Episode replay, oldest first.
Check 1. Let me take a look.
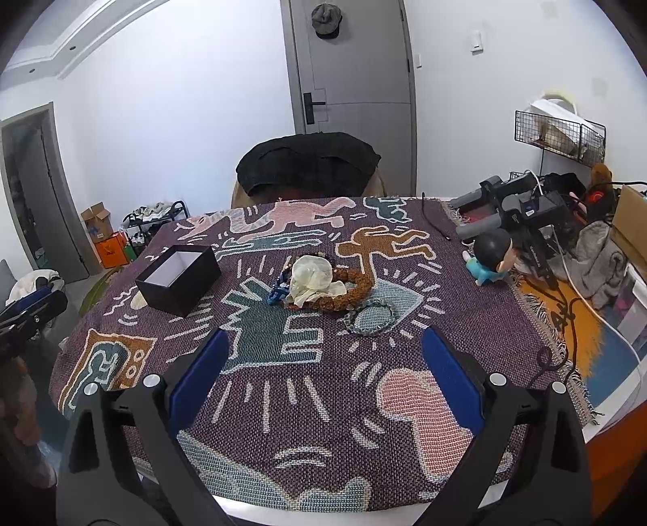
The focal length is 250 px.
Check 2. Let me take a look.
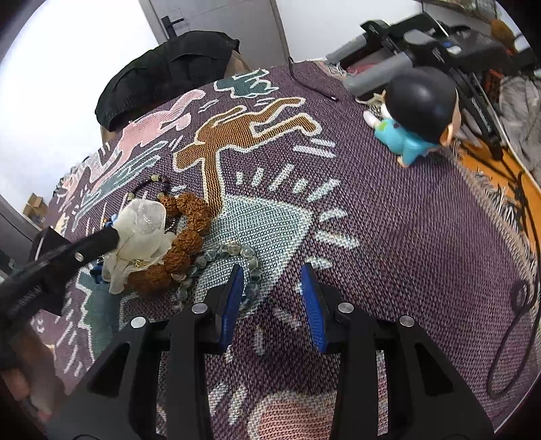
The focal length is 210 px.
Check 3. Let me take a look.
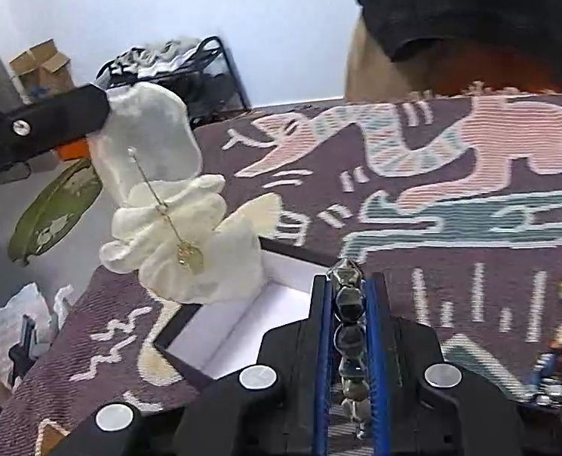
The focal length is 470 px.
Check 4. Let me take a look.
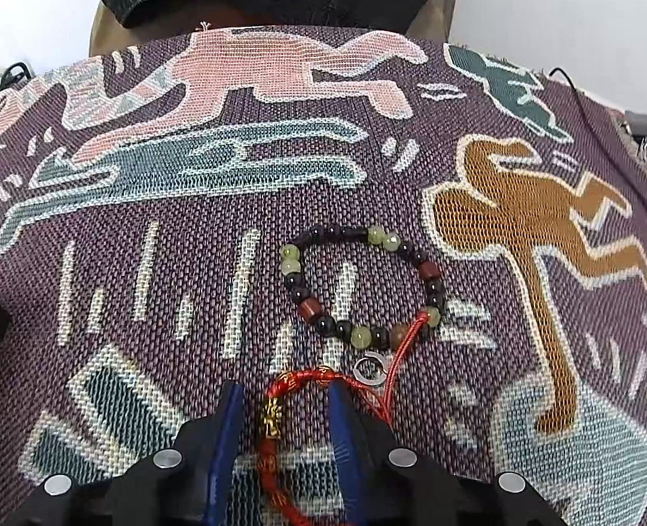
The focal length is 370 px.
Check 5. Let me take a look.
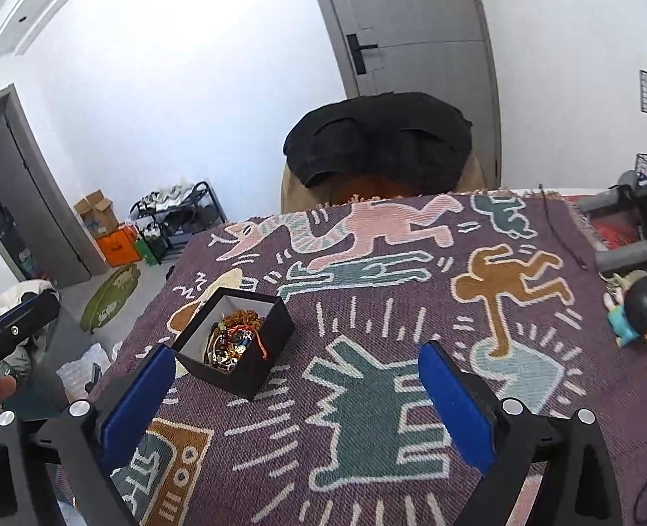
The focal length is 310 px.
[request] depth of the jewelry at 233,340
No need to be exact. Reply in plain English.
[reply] The estimated depth of the jewelry at 233,340 from the camera is 36 centimeters.
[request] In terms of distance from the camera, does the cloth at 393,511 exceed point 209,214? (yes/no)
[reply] no
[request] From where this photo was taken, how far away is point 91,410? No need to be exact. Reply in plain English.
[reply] The distance between the lens and point 91,410 is 6 centimeters.
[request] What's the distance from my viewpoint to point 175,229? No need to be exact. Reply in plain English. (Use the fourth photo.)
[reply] Relative to the camera, point 175,229 sits at a depth of 17 centimeters.
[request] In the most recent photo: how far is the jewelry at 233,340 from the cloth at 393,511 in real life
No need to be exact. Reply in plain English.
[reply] distance from the cloth at 393,511 to the jewelry at 233,340 is roughly 27 centimeters
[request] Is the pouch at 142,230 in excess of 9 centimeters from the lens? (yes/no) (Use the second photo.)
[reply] yes
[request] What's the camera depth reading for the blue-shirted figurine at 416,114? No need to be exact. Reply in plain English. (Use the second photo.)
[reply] Looking through the camera, the blue-shirted figurine at 416,114 is about 11 centimeters away.
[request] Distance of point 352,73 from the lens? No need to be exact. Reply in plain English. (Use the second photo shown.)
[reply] Point 352,73 appears at a camera distance of 28 centimeters.
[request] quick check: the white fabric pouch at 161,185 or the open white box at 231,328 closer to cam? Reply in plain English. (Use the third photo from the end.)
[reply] Between the white fabric pouch at 161,185 and the open white box at 231,328, the one that comes first in depth is the white fabric pouch.
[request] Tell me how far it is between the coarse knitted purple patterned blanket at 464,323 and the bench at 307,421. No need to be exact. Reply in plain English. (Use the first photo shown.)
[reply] The segment joining the coarse knitted purple patterned blanket at 464,323 and the bench at 307,421 has a length of 22 centimeters.
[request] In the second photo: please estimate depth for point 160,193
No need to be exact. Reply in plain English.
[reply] Point 160,193 lies at roughly 20 centimeters from the camera.
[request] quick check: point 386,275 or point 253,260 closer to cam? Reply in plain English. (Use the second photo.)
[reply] The nearer to the camera, of point 386,275 and point 253,260, is point 386,275.
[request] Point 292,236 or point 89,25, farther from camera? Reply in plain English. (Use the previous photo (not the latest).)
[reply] Comparing point 89,25 and point 292,236, the more distant object is point 89,25.
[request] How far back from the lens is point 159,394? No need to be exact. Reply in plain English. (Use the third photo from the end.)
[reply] Point 159,394 sits 35 centimeters from the camera.
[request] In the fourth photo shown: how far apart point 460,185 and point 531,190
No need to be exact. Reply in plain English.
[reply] The distance separating point 460,185 and point 531,190 is roughly 5 centimeters.
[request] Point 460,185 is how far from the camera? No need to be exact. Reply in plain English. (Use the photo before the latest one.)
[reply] Point 460,185 lies at roughly 20 centimeters from the camera.
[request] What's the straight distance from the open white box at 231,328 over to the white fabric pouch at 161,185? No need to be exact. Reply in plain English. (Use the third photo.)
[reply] The estimated distance from the white fabric pouch at 161,185 to the open white box at 231,328 is 20 centimeters.
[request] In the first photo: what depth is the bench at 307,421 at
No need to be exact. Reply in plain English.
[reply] The depth of the bench at 307,421 is 21 centimeters.
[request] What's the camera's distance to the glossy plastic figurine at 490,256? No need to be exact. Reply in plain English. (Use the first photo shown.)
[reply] Looking through the camera, the glossy plastic figurine at 490,256 is about 29 centimeters away.
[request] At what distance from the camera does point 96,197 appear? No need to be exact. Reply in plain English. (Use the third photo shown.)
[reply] Point 96,197 appears at a camera distance of 224 centimeters.
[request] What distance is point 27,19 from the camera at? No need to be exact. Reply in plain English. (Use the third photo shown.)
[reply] Looking through the camera, point 27,19 is about 222 centimeters away.
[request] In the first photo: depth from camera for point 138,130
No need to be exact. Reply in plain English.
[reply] Point 138,130 sits 148 centimeters from the camera.
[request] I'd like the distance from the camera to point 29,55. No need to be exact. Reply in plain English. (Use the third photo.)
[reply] Along the camera's viewing axis, point 29,55 is 229 centimeters out.
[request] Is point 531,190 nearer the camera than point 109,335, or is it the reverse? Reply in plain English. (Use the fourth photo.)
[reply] In the comparison between point 531,190 and point 109,335, the closer to the camera is point 109,335.
